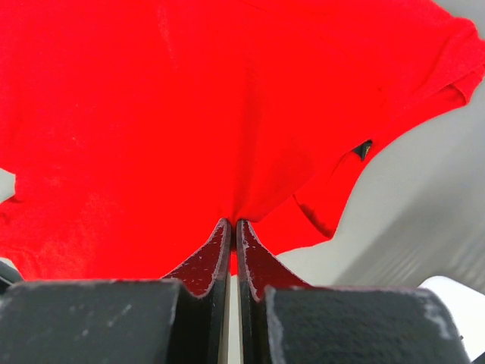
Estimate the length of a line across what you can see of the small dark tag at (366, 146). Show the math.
Actual size ≈ 1.5 cm
Edge pixels: (358, 155), (372, 142)
Apparent size = √((372 − 358)² + (155 − 142)²) = 19 px
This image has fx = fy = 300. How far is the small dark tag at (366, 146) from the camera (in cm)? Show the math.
Distance = focal length × actual size / apparent size = 300 × 1.5 / 19 = 23.7 cm
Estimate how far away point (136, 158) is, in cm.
26.8
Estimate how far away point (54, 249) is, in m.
0.299
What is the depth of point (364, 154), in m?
0.245
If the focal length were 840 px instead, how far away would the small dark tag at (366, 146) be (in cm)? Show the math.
Distance = focal length × actual size / apparent size = 840 × 1.5 / 19 = 66.3 cm
